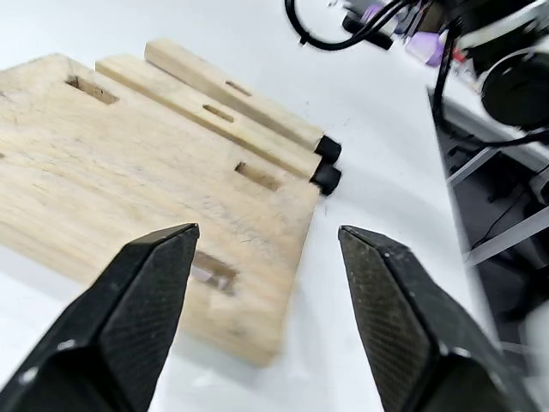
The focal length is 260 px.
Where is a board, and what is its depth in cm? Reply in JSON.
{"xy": [165, 53], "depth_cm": 26.7}
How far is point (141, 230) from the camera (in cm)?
14.2
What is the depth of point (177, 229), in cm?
8.8
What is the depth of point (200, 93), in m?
0.258
